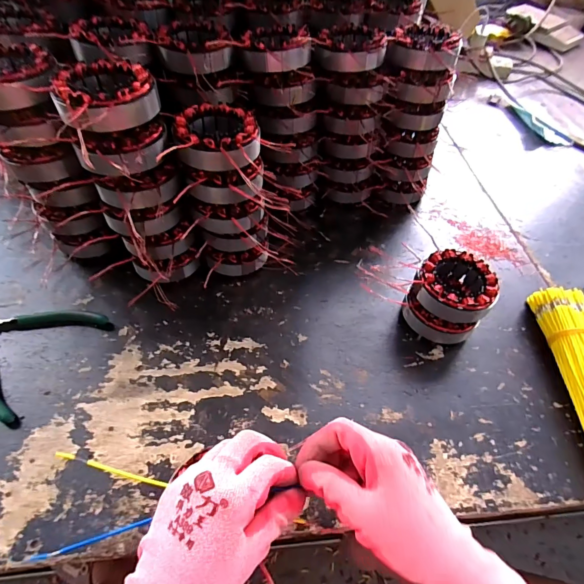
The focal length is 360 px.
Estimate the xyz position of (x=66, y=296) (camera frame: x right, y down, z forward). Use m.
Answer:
(-0.282, 0.006, 0.454)

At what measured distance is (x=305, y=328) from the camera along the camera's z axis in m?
0.44

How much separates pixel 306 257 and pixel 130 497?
34.3 cm

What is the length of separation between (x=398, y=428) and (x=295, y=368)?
12.4cm

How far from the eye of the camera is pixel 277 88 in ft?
1.46

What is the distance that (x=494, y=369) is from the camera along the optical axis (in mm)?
420

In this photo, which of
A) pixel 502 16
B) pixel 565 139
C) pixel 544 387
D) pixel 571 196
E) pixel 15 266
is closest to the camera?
pixel 544 387

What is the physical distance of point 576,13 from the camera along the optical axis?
118.4 cm

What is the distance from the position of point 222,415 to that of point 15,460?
18.6cm

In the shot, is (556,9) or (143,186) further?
(556,9)

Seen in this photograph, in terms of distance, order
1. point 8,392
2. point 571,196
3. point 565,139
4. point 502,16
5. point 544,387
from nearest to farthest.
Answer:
point 8,392 → point 544,387 → point 571,196 → point 565,139 → point 502,16

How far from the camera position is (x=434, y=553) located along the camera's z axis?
222 millimetres

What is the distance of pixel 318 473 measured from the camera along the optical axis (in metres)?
0.27

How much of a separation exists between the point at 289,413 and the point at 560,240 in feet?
1.64

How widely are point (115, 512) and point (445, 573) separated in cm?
25.7

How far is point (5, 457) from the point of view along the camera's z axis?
0.33 meters

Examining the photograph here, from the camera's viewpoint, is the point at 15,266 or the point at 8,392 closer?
the point at 8,392

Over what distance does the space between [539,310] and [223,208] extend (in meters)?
0.40

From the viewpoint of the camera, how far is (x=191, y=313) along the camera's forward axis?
0.45 meters

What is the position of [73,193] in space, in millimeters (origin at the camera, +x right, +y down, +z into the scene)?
(-255, -115, 423)

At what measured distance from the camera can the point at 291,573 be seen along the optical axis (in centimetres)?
72.8

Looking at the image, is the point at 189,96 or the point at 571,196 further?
the point at 571,196

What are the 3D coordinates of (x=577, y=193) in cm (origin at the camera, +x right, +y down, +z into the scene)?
(50.5, -17.4, 64.3)
